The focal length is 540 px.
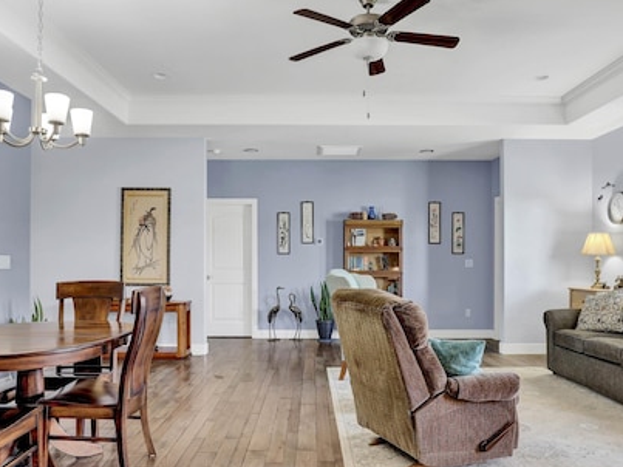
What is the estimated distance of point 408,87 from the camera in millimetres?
5442

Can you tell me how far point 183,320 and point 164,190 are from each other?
152 cm

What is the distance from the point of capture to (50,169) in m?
6.23

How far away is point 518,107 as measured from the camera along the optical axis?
5.92 meters

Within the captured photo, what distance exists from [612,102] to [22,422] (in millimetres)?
5236

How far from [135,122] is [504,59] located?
372 centimetres

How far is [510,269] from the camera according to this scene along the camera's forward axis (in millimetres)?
6382

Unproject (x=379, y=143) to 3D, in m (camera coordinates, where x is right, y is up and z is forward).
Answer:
(0.83, 1.09, 6.66)

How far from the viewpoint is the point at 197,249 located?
6.26 m

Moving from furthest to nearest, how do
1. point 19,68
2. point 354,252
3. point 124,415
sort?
point 354,252 → point 19,68 → point 124,415

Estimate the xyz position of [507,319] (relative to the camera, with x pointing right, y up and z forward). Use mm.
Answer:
(2326, -1023, 6353)

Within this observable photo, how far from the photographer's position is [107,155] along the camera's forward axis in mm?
6335

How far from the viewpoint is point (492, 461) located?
9.40 ft

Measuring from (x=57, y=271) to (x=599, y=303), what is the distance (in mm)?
5666

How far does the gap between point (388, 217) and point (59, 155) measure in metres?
4.22

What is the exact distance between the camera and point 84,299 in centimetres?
355

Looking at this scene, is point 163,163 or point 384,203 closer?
point 163,163

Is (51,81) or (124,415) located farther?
(51,81)

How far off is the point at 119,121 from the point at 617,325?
5171mm

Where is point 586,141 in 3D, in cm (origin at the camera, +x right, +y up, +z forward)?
(326, 108, 649)

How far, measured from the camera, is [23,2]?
3702mm

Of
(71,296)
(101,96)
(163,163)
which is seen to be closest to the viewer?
(71,296)

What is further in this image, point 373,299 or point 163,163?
point 163,163
